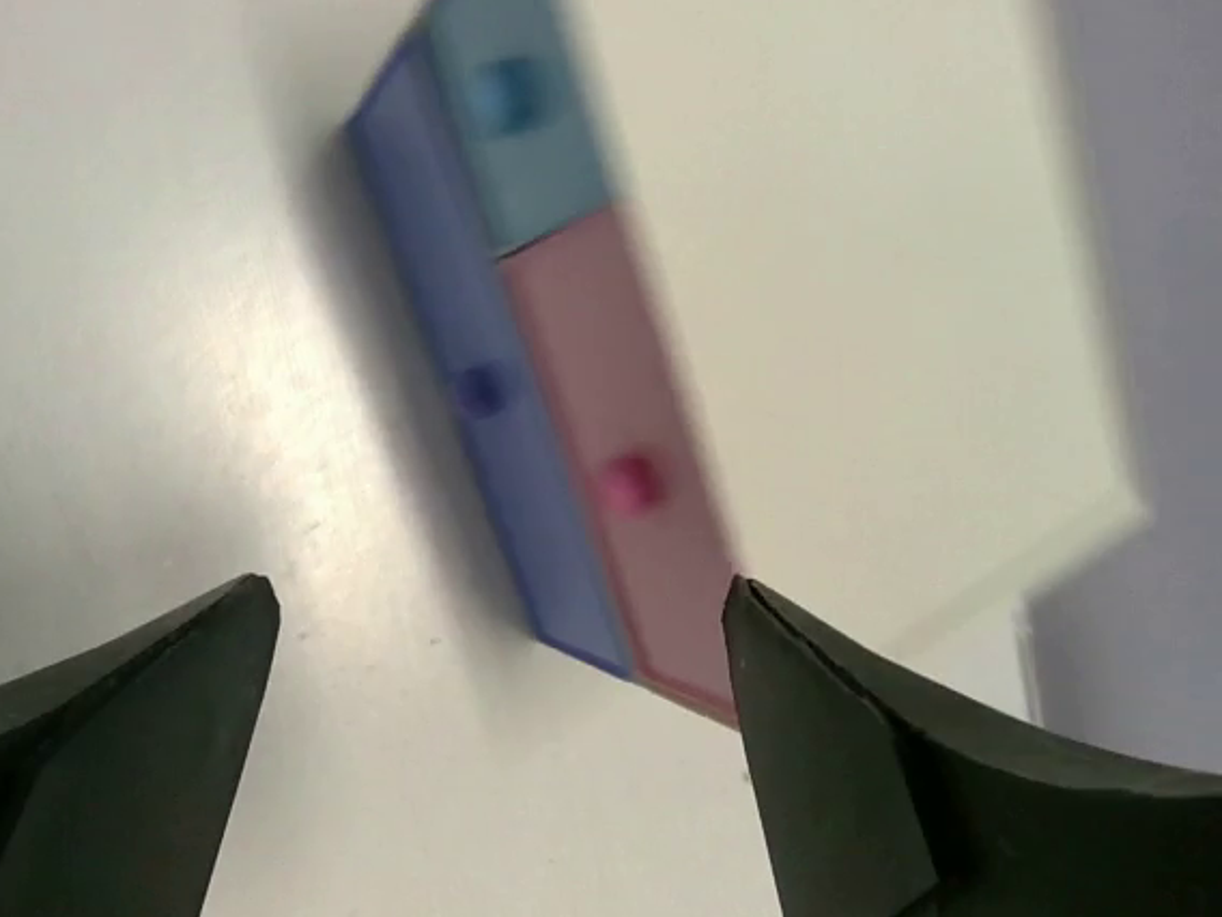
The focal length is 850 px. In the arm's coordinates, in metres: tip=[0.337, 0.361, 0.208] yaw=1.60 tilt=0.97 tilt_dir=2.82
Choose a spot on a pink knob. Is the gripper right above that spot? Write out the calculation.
Pink knob: pixel (631, 483)
Going straight down, the gripper lands at: (291, 548)
Error right in the image ≈ 0.071 m
Error up in the image ≈ 0.024 m
Image right, in the arm's axes = (cos(yaw), sin(yaw)) = (cos(1.60), sin(1.60)) = (-0.029, 1.000)
Image up, in the arm's axes = (-sin(yaw), cos(yaw)) = (-1.000, -0.029)
Move = error right × image right + error up × image up = 0.071 × (-0.029, 1.000) + 0.024 × (-1.000, -0.029) = (-0.026, 0.070) m
New position = tip + move = (0.337, 0.361) + (-0.026, 0.070) = (0.311, 0.431) m
Distance to move = √((-0.026)² + 0.070²) = 0.075 m
Lined up (within 0.02 m)? 0.075 ≥ 0.02, so no
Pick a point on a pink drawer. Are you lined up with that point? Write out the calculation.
Pink drawer: pixel (584, 315)
Going straight down, the gripper lands at: (291, 548)
Error right in the image ≈ 0.054 m
Error up in the image ≈ 0.069 m
Image right, in the arm's axes = (cos(yaw), sin(yaw)) = (cos(1.60), sin(1.60)) = (-0.029, 1.000)
Image up, in the arm's axes = (-sin(yaw), cos(yaw)) = (-1.000, -0.029)
Move = error right × image right + error up × image up = 0.054 × (-0.029, 1.000) + 0.069 × (-1.000, -0.029) = (-0.071, 0.052) m
New position = tip + move = (0.337, 0.361) + (-0.071, 0.052) = (0.266, 0.413) m
Distance to move = √((-0.071)² + 0.052²) = 0.088 m
Lined up (within 0.02 m)? 0.088 ≥ 0.02, so no
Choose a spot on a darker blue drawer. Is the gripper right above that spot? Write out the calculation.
Darker blue drawer: pixel (401, 138)
Going straight down, the gripper lands at: (291, 548)
Error right in the image ≈ 0.024 m
Error up in the image ≈ 0.141 m
Image right, in the arm's axes = (cos(yaw), sin(yaw)) = (cos(1.60), sin(1.60)) = (-0.029, 1.000)
Image up, in the arm's axes = (-sin(yaw), cos(yaw)) = (-1.000, -0.029)
Move = error right × image right + error up × image up = 0.024 × (-0.029, 1.000) + 0.141 × (-1.000, -0.029) = (-0.142, 0.020) m
New position = tip + move = (0.337, 0.361) + (-0.142, 0.020) = (0.195, 0.381) m
Distance to move = √((-0.142)² + 0.020²) = 0.143 m
Lined up (within 0.02 m)? 0.143 ≥ 0.02, so no
